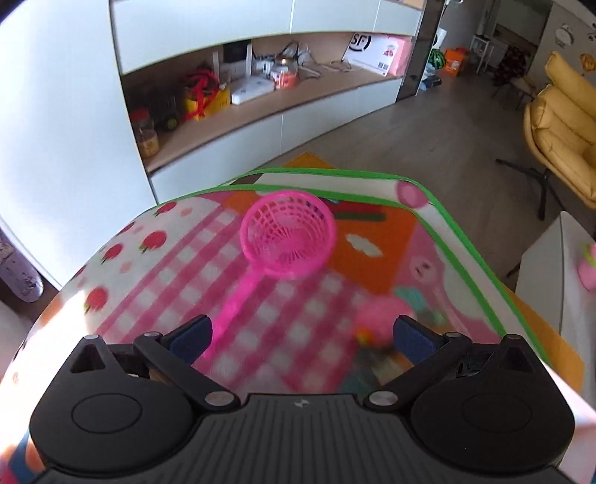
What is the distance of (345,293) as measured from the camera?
0.252m

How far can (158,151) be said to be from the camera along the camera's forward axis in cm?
75.5

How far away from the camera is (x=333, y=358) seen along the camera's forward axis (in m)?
0.217

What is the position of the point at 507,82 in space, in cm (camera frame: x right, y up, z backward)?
(249.2, 204.0, -216.4)

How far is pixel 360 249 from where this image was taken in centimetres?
28.1

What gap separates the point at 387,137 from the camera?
140.2 cm

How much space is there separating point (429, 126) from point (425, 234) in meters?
1.668

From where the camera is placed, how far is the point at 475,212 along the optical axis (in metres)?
1.141

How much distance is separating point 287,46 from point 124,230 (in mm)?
1286

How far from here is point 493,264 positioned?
3.198 ft

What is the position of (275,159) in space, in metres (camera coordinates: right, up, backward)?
(-0.114, 0.403, -1.172)

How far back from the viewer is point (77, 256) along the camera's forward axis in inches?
26.09

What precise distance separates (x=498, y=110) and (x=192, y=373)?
3.471 m

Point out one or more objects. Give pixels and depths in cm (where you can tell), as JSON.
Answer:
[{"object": "yellow armchair", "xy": [559, 127]}, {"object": "pink toy strainer", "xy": [287, 235]}, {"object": "blurred pink toy", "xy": [380, 317], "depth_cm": 19.5}]

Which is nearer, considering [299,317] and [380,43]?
[299,317]

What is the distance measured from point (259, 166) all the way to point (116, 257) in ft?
3.072

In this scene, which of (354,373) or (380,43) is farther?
(380,43)

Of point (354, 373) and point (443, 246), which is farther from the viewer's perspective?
point (443, 246)
